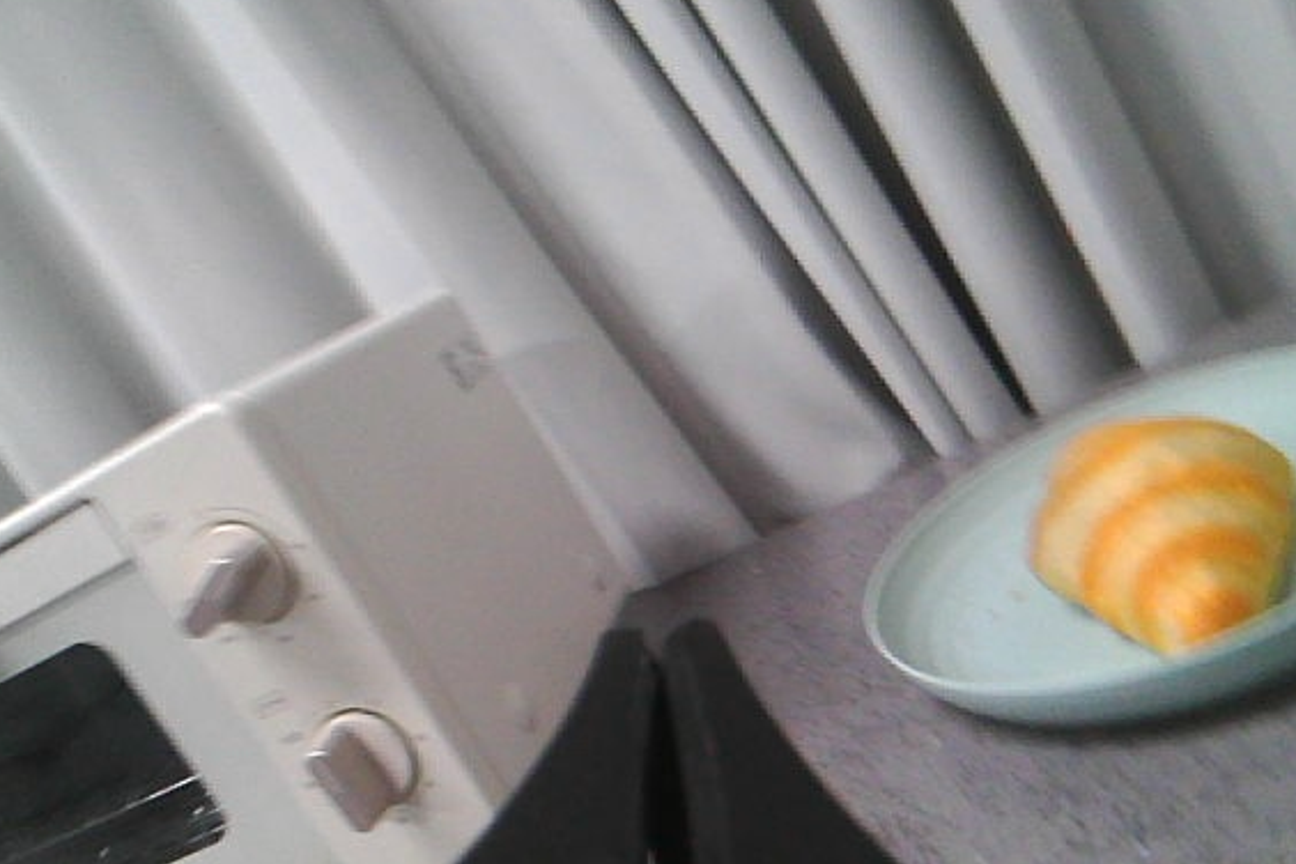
From the lens, the bread @ 1168,527 is about thirty-four centimetres away.
From the lens, the pale green plate @ 961,646 is about forty-one centimetres away.
The physical width of the bread @ 1168,527 comes out to eight centimetres.
